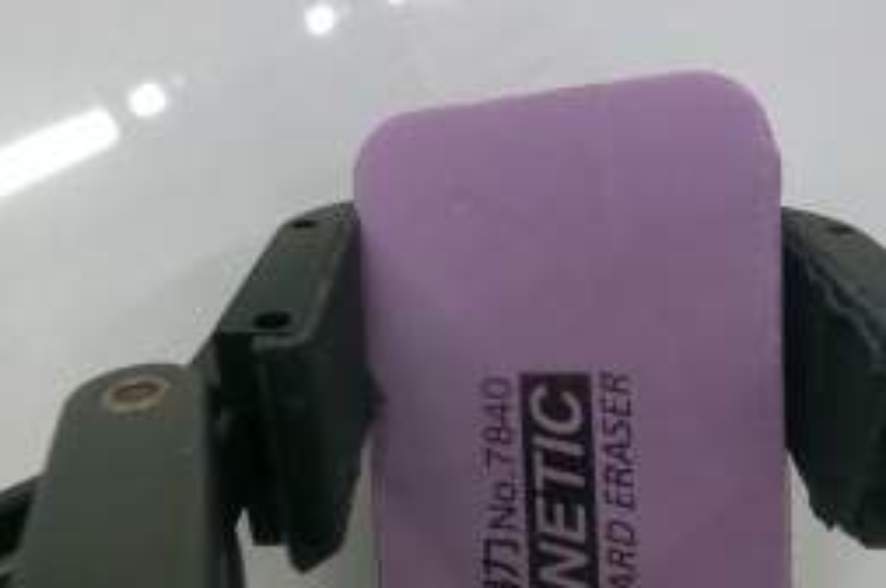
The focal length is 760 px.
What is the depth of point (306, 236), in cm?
9.7
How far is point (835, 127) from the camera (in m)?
0.141
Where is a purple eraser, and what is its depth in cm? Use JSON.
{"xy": [569, 208], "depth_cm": 9.3}
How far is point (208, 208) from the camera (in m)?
0.110
